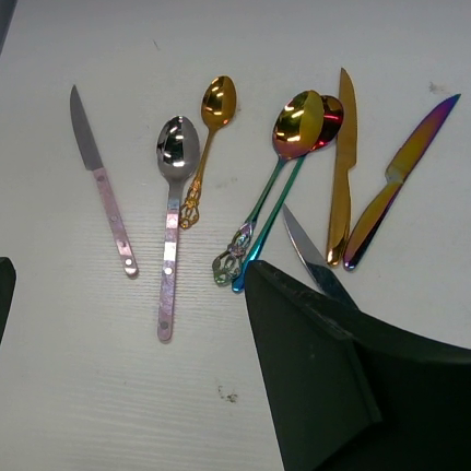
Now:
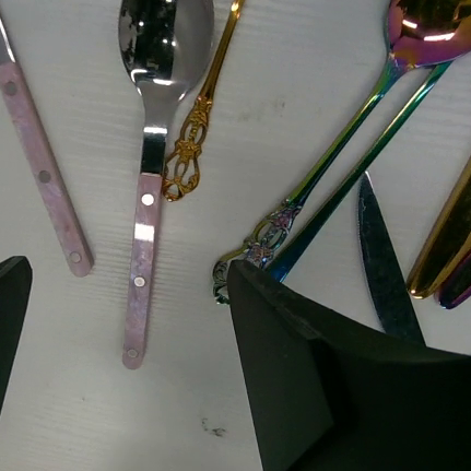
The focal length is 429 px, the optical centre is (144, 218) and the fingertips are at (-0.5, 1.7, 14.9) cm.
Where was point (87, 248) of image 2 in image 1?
[135, 262]
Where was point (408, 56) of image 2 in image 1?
[286, 154]
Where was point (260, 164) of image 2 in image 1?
[230, 206]
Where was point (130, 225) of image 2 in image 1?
[162, 246]
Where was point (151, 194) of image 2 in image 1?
[173, 224]
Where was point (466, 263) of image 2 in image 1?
[352, 244]
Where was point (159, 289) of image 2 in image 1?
[180, 283]
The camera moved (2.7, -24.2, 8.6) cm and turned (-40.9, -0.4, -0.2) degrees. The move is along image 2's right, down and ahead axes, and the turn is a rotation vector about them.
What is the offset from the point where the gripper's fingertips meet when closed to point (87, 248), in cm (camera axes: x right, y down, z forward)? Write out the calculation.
Match in image 1: (135, 262)
Lens distortion: small
Without the rotation = (135, 262) rotated by (40.9, 0.4, 0.2) degrees = (137, -83)
Shift in y = -83 - 248 = -331 px
Pixels from centre = -83 - 218 = -301 px
Depth = (focal length * move down - pixels from centre * move ahead) / shift = (429 * (-24.2) - (-301) * 8.6) / (-331) = (-10381.8 - (-2588.6)) / (-331) = -7793.2 / (-331) = 23.5 cm
Right of the camera = (x - centre x) * depth / focal length = (87 - 144) * 23.5 / 429 = -3.1 cm
Down from the camera = (y - centre y) * depth / focal length = (248 - 218) * 23.5 / 429 = 1.6 cm
Offset = (right, down, depth) - fingertips = (-3.1, 1.6, 23.5) - (-0.5, 1.7, 14.9) = (-2.6, -0.1, 8.6) cm
Between the fingers? no
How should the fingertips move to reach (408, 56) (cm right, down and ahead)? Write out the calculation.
Match in image 1: (286, 154)
Lens distortion: small
Without the rotation = (286, 154) rotated by (40.9, 0.4, 0.2) degrees = (365, -282)
Shift in y = -282 - 56 = -338 px
Pixels from centre = -282 - 218 = -500 px
Depth = (focal length * move down - pixels from centre * move ahead) / shift = (429 * (-24.2) - (-500) * 8.6) / (-338) = (-10381.8 - (-4300)) / (-338) = -6081.8 / (-338) = 18.0 cm
Right of the camera: about 11.3 cm
Down from the camera: about -6.9 cm
Offset = (right, down, depth) - fingertips = (11.3, -6.9, 18.0) - (-0.5, 1.7, 14.9) = (11.8, -8.6, 3.1) cm
Between the fingers? no
